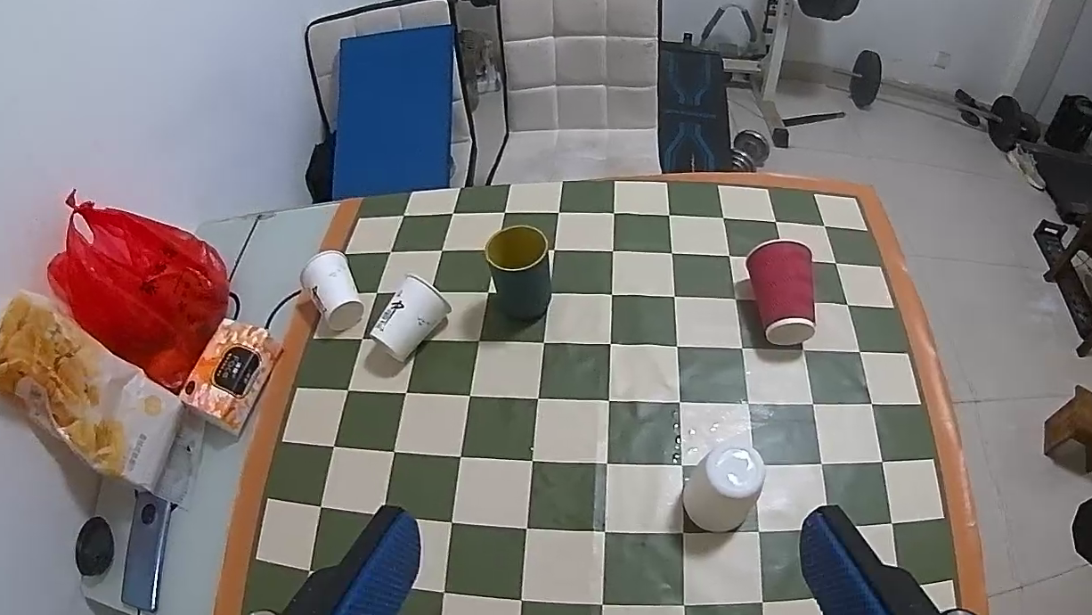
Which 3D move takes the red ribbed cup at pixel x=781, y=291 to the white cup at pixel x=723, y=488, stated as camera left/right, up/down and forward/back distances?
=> 0.100 m to the left, then 0.193 m down, then 0.145 m back
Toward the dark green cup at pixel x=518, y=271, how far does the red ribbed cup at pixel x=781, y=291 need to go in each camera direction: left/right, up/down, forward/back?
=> 0.297 m to the left, then 0.015 m up, then 0.033 m back
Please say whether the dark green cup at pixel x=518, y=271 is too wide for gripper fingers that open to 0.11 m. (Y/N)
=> N
